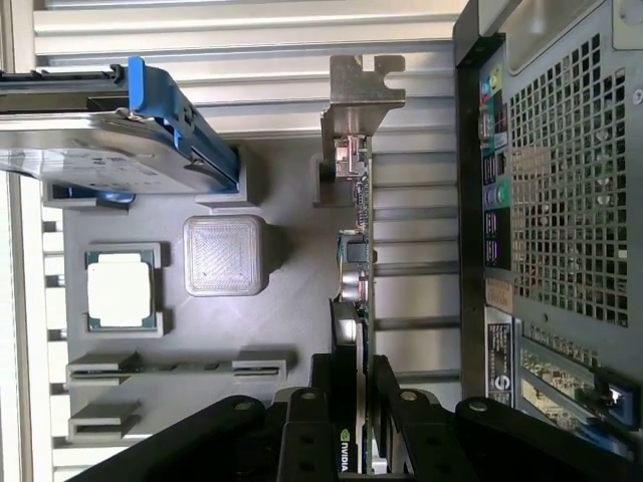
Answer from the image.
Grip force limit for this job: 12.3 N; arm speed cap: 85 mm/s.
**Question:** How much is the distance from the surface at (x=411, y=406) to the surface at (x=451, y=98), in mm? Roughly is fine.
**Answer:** 238 millimetres.

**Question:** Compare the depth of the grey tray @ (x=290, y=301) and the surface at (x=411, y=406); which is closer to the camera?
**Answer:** The surface at (x=411, y=406).

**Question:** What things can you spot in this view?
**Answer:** Graphics card, processor, clear plastic box, hard drive, grey tray, computer case, black gripper

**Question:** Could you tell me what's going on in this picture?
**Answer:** A black gripper is holding a graphics card upright over a grey tray of computer parts, with an open computer case off to the right.

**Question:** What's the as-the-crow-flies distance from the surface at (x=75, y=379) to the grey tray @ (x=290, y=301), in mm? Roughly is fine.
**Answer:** 149 millimetres.

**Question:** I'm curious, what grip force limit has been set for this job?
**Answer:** The grip force limit is 12.3 N.

